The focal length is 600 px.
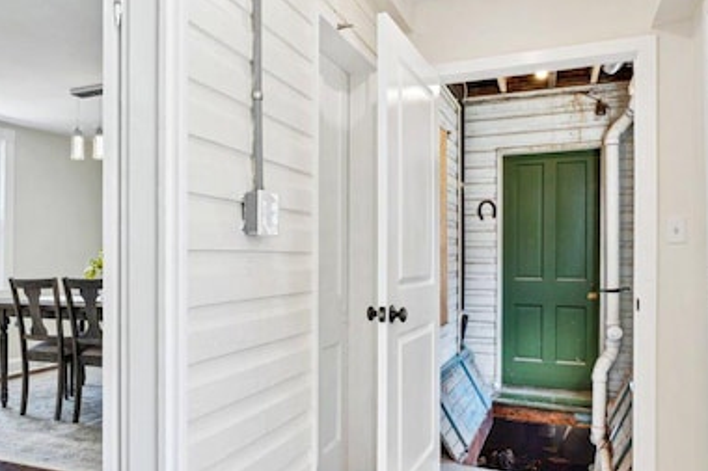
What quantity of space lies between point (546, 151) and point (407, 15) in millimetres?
2522

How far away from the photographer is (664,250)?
2.81 metres

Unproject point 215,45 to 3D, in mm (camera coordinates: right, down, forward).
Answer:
(-369, -497, 1563)

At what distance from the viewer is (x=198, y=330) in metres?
1.44

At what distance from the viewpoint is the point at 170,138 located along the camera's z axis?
4.49 feet

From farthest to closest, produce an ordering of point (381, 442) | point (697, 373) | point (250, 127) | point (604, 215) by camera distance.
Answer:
point (604, 215) > point (697, 373) > point (381, 442) > point (250, 127)

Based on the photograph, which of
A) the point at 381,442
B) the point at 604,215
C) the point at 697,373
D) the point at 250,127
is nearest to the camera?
the point at 250,127

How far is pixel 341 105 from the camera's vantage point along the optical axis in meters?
2.95

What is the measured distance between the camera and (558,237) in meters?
5.26

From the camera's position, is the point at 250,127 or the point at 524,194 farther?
the point at 524,194

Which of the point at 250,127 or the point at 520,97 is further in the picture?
the point at 520,97

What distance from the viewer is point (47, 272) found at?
5.84m

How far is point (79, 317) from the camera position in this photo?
416 cm

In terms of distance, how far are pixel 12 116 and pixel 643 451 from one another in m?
5.44

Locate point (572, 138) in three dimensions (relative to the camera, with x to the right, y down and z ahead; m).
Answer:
(1.74, -0.77, 5.10)

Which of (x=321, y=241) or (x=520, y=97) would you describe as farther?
(x=520, y=97)

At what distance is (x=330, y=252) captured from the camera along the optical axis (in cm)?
282

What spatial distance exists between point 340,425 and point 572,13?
7.48ft

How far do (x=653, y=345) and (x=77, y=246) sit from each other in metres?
5.50

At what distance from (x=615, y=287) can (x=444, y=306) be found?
1.23 metres

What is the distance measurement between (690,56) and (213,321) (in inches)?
96.0

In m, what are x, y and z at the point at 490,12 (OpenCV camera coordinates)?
(0.67, -1.12, 3.15)

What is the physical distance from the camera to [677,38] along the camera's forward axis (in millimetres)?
2856
